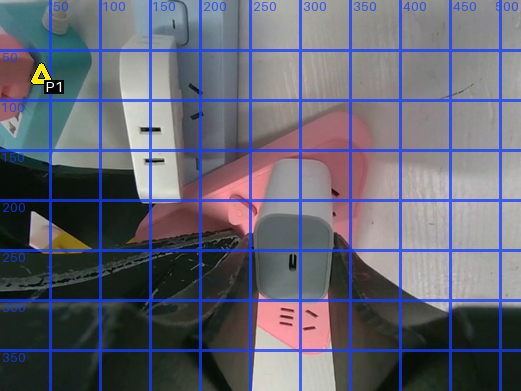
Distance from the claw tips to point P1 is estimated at 19.7cm.
